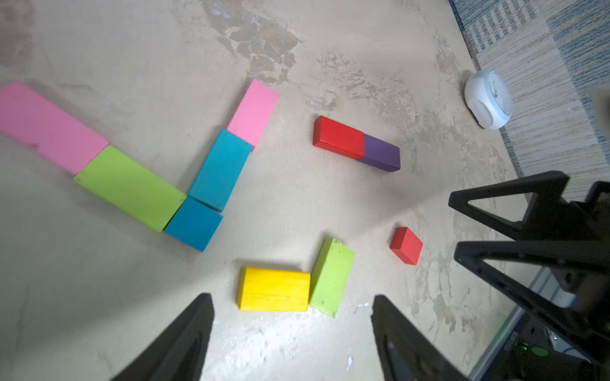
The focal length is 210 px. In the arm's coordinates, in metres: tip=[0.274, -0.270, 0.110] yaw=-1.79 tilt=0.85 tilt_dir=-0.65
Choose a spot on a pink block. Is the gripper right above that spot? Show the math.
Pink block: at (46, 127)
Going straight down, the gripper lands at: (250, 282)
Gap right in the picture ~ -0.134 m
Gap up in the picture ~ 0.091 m
Picture right, in the arm's axes = (cos(yaw), sin(yaw)) = (cos(-1.79), sin(-1.79)) = (-0.217, -0.976)
Picture up, in the arm's axes = (-sin(yaw), cos(yaw)) = (0.976, -0.217)
Move = gap right * picture right + gap up * picture up = -0.134 * (-0.217, -0.976) + 0.091 * (0.976, -0.217) = (0.118, 0.111) m
New position = tip + move = (0.274, -0.270) + (0.118, 0.111) = (0.392, -0.159) m
Length of the move = sqrt(0.118**2 + 0.111**2) = 0.162 m
Lined up (within 0.02 m)? 0.162 >= 0.02, so no
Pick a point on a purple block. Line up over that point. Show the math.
Purple block: at (380, 153)
Going straight down, the gripper lands at: (250, 282)
Gap right in the picture ~ 0.150 m
Gap up in the picture ~ 0.130 m
Picture right, in the arm's axes = (cos(yaw), sin(yaw)) = (cos(-1.79), sin(-1.79)) = (-0.217, -0.976)
Picture up, in the arm's axes = (-sin(yaw), cos(yaw)) = (0.976, -0.217)
Move = gap right * picture right + gap up * picture up = 0.150 * (-0.217, -0.976) + 0.130 * (0.976, -0.217) = (0.094, -0.175) m
New position = tip + move = (0.274, -0.270) + (0.094, -0.175) = (0.368, -0.445) m
Length of the move = sqrt(0.094**2 + (-0.175)**2) = 0.199 m
Lined up already (within 0.02 m)? 0.199 >= 0.02, so no
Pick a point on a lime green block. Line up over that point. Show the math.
Lime green block: at (131, 187)
Going straight down, the gripper lands at: (250, 282)
Gap right in the picture ~ -0.086 m
Gap up in the picture ~ 0.061 m
Picture right, in the arm's axes = (cos(yaw), sin(yaw)) = (cos(-1.79), sin(-1.79)) = (-0.217, -0.976)
Picture up, in the arm's axes = (-sin(yaw), cos(yaw)) = (0.976, -0.217)
Move = gap right * picture right + gap up * picture up = -0.086 * (-0.217, -0.976) + 0.061 * (0.976, -0.217) = (0.078, 0.071) m
New position = tip + move = (0.274, -0.270) + (0.078, 0.071) = (0.352, -0.199) m
Length of the move = sqrt(0.078**2 + 0.071**2) = 0.105 m
Lined up already (within 0.02 m)? 0.105 >= 0.02, so no
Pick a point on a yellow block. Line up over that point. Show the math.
Yellow block: at (274, 289)
Going straight down, the gripper lands at: (250, 282)
Gap right in the picture ~ 0.019 m
Gap up in the picture ~ -0.005 m
Picture right, in the arm's axes = (cos(yaw), sin(yaw)) = (cos(-1.79), sin(-1.79)) = (-0.217, -0.976)
Picture up, in the arm's axes = (-sin(yaw), cos(yaw)) = (0.976, -0.217)
Move = gap right * picture right + gap up * picture up = 0.019 * (-0.217, -0.976) + (-0.005) * (0.976, -0.217) = (-0.009, -0.017) m
New position = tip + move = (0.274, -0.270) + (-0.009, -0.017) = (0.265, -0.287) m
Length of the move = sqrt((-0.009)**2 + (-0.017)**2) = 0.019 m
Lined up already (within 0.02 m)? 0.019 < 0.02, so yes
